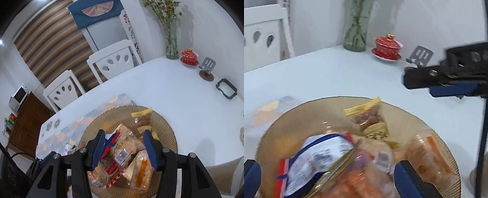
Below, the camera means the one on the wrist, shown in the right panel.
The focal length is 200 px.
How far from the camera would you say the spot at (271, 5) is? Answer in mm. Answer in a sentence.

Relative to the camera, the spot at (271, 5) sits at a depth of 639 millimeters.

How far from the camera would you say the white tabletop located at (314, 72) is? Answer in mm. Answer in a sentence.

Relative to the camera, the white tabletop located at (314, 72) sits at a depth of 579 millimeters.

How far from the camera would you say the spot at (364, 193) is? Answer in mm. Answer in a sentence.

Relative to the camera, the spot at (364, 193) sits at a depth of 157 millimeters.

